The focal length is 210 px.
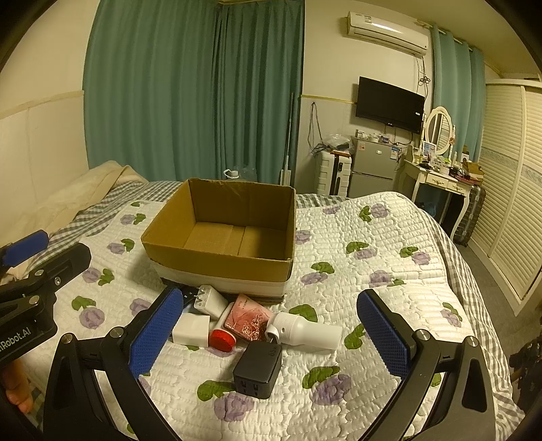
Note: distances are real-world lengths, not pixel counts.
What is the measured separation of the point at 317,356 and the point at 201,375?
0.484 feet

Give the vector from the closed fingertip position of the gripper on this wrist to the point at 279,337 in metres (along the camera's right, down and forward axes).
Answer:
(0.010, 0.104, 0.113)

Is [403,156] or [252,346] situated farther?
[403,156]

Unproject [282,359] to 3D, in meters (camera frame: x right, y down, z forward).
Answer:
(0.015, 0.167, 0.227)

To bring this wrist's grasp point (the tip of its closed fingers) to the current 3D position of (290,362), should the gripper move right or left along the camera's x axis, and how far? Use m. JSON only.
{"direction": "right", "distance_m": 0.023}

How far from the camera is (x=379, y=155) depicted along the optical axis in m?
1.549

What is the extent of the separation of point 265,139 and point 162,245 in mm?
2091

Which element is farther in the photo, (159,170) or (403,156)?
(403,156)

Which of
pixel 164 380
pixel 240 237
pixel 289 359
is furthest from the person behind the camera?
pixel 240 237

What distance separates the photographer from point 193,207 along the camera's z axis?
0.432m

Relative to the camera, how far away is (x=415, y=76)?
4.391ft

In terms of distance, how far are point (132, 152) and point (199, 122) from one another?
0.883 meters

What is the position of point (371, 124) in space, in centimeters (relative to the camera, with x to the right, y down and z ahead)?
(100.4, -103.3, 173.8)

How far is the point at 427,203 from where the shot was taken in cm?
177.2

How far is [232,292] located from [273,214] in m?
0.192

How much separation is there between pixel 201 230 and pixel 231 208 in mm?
85

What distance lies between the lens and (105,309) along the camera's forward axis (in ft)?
0.775

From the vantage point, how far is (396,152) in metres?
1.504

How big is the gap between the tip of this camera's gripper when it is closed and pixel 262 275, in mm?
143

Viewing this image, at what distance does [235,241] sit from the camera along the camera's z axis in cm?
42.5

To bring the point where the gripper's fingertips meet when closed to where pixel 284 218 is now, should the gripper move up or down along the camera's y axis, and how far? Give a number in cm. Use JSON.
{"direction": "up", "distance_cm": 5.6}

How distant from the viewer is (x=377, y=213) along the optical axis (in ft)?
1.442

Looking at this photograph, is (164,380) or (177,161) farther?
(177,161)

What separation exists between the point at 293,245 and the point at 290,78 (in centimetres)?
216.2

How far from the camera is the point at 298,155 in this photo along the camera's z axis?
6.914 ft

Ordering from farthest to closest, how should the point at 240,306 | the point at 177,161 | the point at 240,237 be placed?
1. the point at 177,161
2. the point at 240,237
3. the point at 240,306

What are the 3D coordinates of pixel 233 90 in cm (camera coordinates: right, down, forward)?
(-40.7, -149.0, 189.7)
